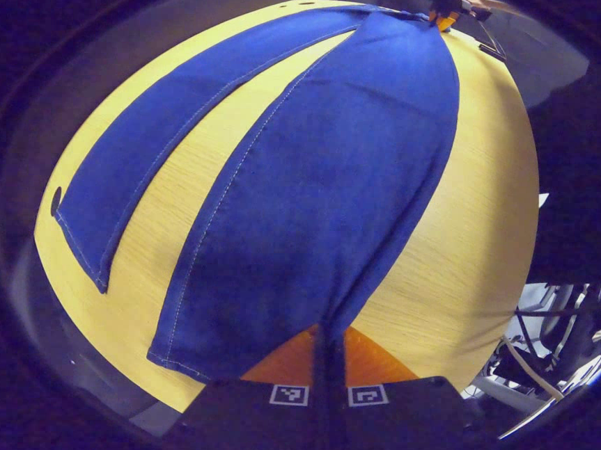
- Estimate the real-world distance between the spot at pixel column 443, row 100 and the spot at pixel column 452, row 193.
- Approximately 4.9 inches.
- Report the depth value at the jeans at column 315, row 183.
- Approximately 6.0 inches.
